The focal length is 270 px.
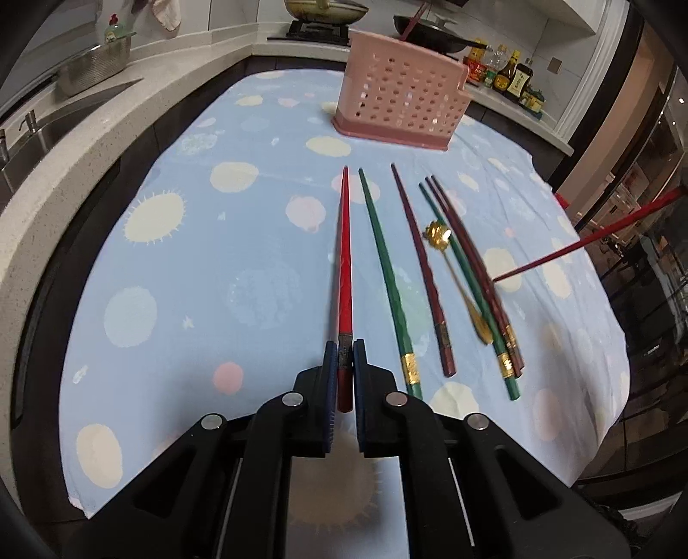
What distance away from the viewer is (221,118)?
0.941 ft

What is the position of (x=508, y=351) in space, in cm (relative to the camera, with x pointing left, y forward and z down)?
(-13.5, 18.1, 5.9)

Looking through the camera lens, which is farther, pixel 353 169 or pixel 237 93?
pixel 237 93

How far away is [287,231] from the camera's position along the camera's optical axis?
20.3 cm

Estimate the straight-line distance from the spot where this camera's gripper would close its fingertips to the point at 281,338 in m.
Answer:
0.05

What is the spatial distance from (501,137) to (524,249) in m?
0.43

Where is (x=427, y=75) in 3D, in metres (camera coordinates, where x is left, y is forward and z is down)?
(-0.103, 0.245, -0.254)

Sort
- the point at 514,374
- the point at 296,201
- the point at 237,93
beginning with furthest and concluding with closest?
the point at 237,93 → the point at 296,201 → the point at 514,374

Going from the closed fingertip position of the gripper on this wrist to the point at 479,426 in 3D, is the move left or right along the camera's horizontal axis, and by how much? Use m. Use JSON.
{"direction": "right", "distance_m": 0.038}

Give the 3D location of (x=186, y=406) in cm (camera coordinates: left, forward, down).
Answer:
(9.1, 12.0, 7.4)

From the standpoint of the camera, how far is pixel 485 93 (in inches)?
25.68

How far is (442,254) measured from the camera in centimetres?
22.7

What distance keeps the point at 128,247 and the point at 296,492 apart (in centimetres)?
21.6

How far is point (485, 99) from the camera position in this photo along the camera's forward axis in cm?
65.1

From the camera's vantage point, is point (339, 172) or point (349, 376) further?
point (339, 172)

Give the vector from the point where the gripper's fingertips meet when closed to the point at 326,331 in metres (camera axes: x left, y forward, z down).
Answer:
(0.011, 0.035, -0.002)

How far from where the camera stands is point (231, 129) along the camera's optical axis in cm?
27.5

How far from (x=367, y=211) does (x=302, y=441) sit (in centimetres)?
20.5

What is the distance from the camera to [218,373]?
13.6 centimetres

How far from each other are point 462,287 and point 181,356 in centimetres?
21.9

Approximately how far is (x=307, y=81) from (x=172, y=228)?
0.43 metres

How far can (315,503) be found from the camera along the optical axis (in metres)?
0.10

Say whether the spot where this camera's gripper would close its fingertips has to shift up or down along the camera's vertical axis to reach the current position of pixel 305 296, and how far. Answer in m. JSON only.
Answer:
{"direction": "up", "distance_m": 0.023}

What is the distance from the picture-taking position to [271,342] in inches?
6.06

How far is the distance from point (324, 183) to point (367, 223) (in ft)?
0.20

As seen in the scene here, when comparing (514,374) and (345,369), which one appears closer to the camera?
(345,369)

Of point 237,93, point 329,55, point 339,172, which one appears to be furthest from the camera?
point 329,55
